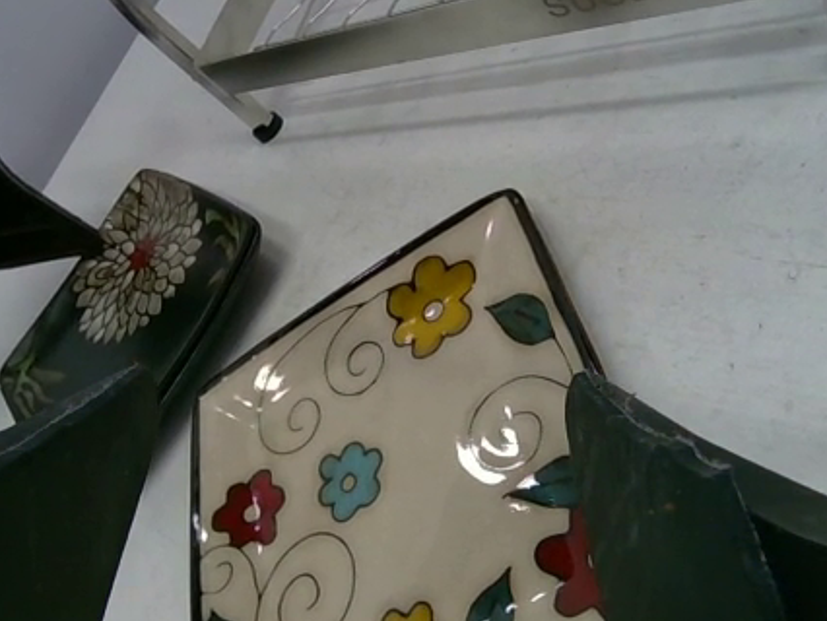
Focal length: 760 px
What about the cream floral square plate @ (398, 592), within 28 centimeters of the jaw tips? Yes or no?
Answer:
yes
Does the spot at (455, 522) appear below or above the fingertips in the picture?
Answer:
below
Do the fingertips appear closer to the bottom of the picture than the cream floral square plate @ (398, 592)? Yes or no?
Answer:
no
